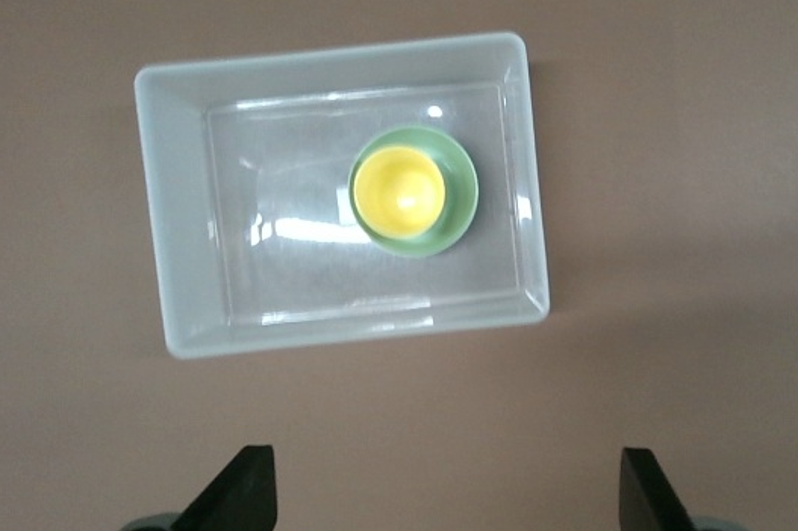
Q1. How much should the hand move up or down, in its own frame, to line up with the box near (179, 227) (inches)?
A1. Up by 2.4 in.

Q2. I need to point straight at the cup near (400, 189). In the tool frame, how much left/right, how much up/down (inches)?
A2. Left by 2.4 in, then up by 3.7 in.

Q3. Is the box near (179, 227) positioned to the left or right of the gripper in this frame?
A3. Left.

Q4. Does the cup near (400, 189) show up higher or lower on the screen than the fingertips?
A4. Higher.

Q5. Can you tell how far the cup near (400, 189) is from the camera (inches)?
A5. 19.7 in.

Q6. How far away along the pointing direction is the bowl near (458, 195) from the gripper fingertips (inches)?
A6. 14.9 in.

